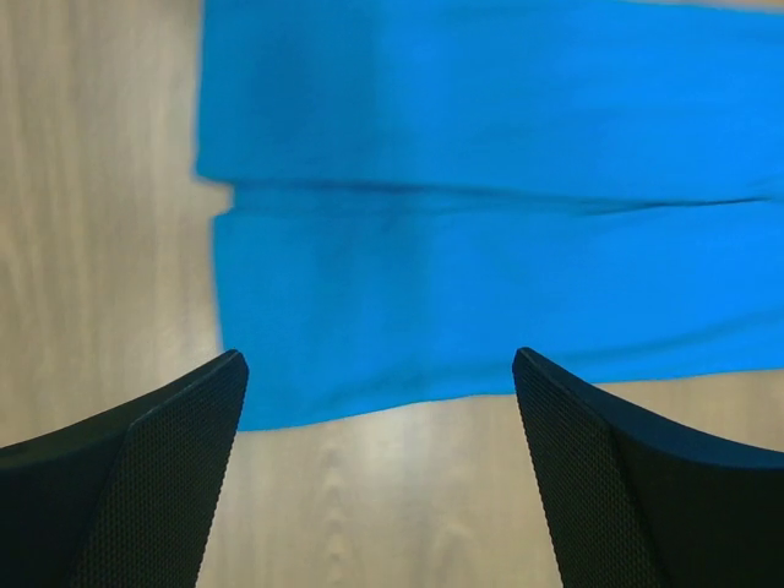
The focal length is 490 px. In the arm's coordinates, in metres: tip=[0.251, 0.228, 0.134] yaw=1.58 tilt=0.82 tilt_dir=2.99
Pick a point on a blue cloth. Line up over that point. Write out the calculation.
Blue cloth: pixel (472, 180)
Going straight down, the gripper lands at: (350, 320)
Offset right in the picture ≈ 0.066 m
Offset up in the picture ≈ 0.073 m
Picture right, in the arm's axes = (cos(yaw), sin(yaw)) = (cos(1.58), sin(1.58)) = (-0.009, 1.000)
Picture up, in the arm's axes = (-sin(yaw), cos(yaw)) = (-1.000, -0.009)
Move = offset right × picture right + offset up × picture up = 0.066 × (-0.009, 1.000) + 0.073 × (-1.000, -0.009) = (-0.074, 0.065) m
Target = tip + move = (0.251, 0.228) + (-0.074, 0.065) = (0.177, 0.293) m
Length of the move = √((-0.074)² + 0.065²) = 0.098 m
Lined up to begin with (within 0.02 m)? 0.098 ≥ 0.02, so no
